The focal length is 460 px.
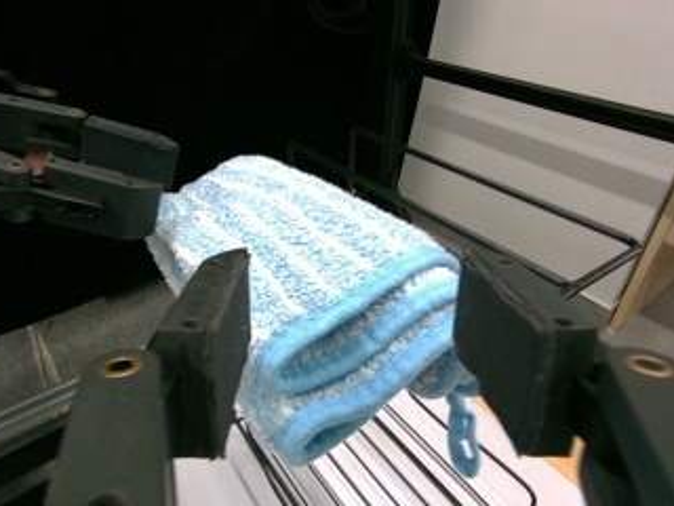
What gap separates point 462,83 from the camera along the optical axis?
3.812 ft

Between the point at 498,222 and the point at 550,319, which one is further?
the point at 498,222

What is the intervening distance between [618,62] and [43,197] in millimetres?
1320

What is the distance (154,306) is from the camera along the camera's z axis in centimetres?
145.0

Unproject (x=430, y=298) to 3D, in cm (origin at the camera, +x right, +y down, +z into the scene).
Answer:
(3.2, 1.6, 16.0)

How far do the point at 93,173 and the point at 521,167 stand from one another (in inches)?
56.76

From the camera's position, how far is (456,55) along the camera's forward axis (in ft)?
4.756

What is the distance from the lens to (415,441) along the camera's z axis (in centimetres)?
40.9

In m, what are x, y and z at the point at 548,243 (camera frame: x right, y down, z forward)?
(0.657, -0.030, 1.452)

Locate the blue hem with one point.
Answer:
(365,348)

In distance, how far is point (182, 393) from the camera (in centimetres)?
7.9

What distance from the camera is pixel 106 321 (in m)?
1.389

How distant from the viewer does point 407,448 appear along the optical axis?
405mm

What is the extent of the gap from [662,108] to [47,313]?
1691mm

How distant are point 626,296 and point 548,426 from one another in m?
1.499

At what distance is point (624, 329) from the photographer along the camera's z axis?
140.3 centimetres

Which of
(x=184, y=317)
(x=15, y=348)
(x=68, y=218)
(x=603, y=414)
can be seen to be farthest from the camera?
(x=15, y=348)

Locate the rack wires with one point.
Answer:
[418, 464]

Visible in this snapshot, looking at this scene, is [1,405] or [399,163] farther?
[399,163]
